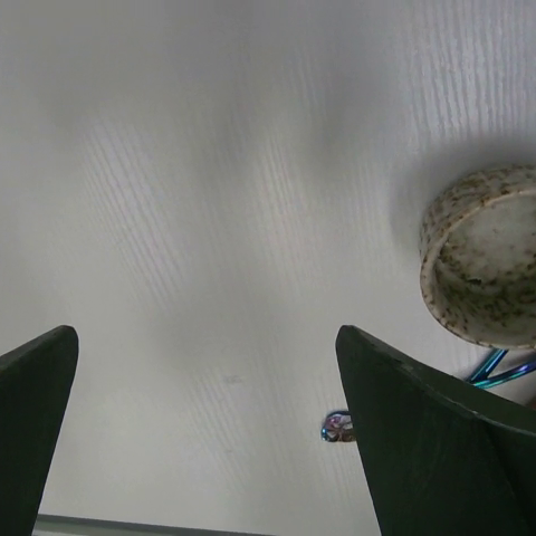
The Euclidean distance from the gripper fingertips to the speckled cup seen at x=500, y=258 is 0.142m.
